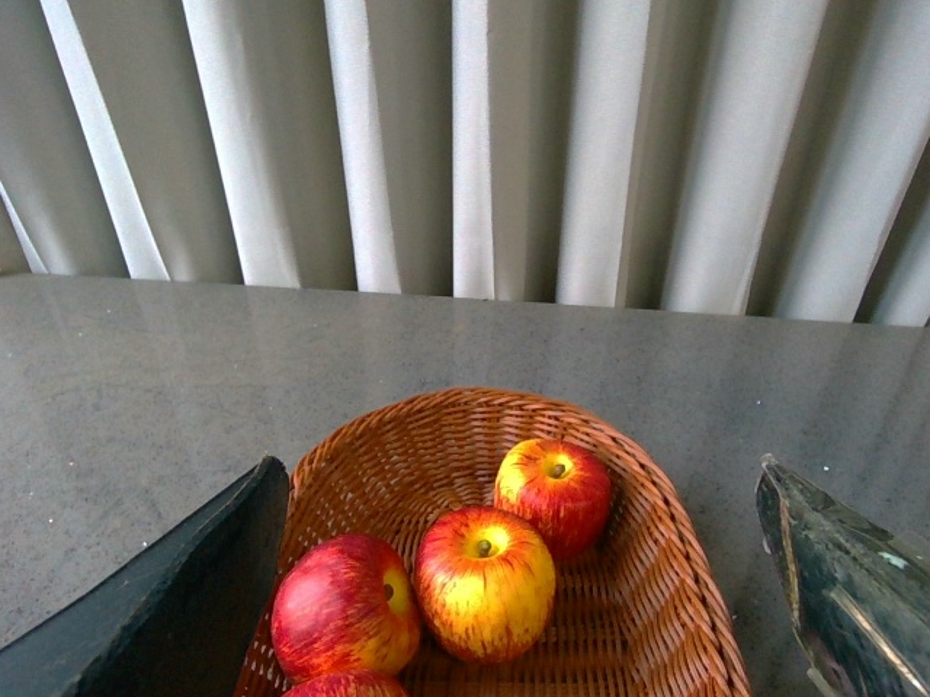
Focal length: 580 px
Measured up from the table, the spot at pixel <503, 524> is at 80 mm.
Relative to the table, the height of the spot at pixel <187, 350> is 0 mm.
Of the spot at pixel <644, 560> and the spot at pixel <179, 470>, the spot at pixel <179, 470> is lower.
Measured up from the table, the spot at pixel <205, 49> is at 280 mm.
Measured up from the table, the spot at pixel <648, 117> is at 214 mm.
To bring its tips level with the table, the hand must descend 242 mm.
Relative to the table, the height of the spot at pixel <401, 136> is 195 mm.
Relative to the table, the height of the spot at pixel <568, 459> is 76 mm.
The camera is 313 mm above the table.
